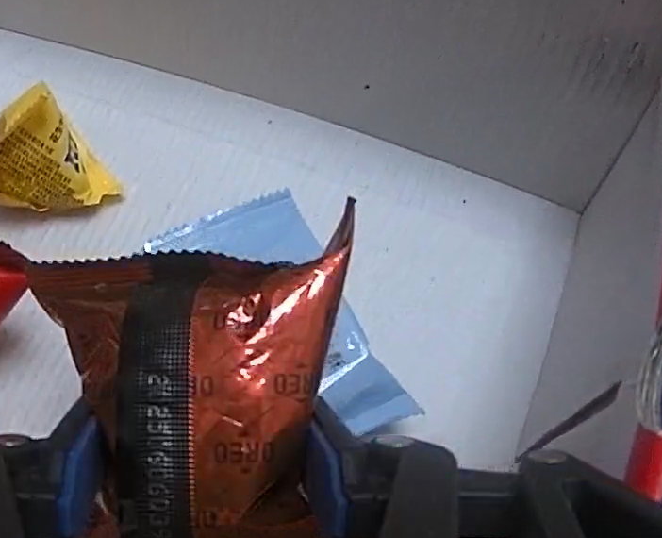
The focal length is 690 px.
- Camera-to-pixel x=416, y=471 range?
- Pixel x=416, y=471 lies at roughly 3.5 in from the camera.
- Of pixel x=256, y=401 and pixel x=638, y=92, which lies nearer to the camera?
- Looking at pixel x=256, y=401 and pixel x=638, y=92, the camera sits closer to pixel x=256, y=401.
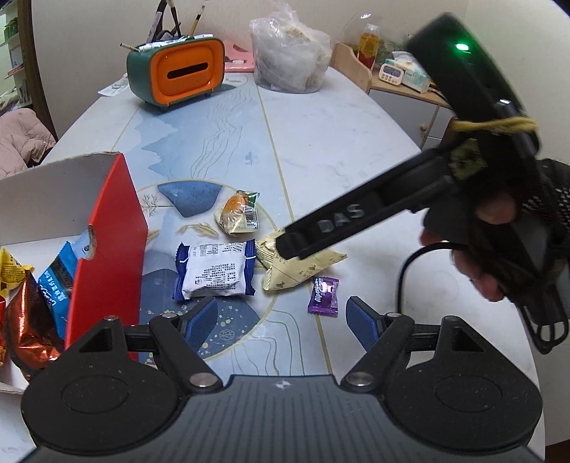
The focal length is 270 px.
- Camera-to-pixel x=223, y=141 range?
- Pixel x=223, y=141 lies at roughly 16.4 in from the camera.
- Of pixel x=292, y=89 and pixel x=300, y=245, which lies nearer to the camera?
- Looking at pixel x=292, y=89 and pixel x=300, y=245, the camera sits closer to pixel x=300, y=245.
